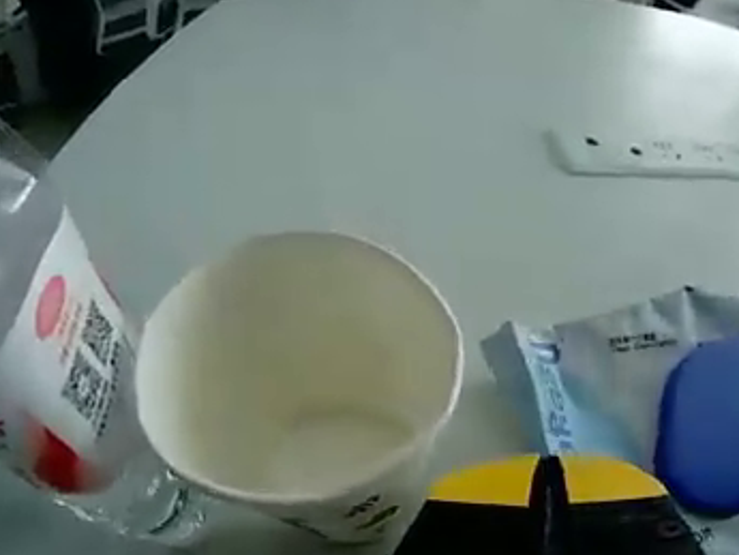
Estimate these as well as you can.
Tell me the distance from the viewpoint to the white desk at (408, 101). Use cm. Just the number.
33.6
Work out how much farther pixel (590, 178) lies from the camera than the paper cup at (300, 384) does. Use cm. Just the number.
11.4
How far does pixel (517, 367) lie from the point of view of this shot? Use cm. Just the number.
14.2
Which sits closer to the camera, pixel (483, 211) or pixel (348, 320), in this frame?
pixel (348, 320)
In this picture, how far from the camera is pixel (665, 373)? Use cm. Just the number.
14.4
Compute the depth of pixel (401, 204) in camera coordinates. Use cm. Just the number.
24.9
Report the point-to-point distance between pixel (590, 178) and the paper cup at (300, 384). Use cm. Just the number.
21.8
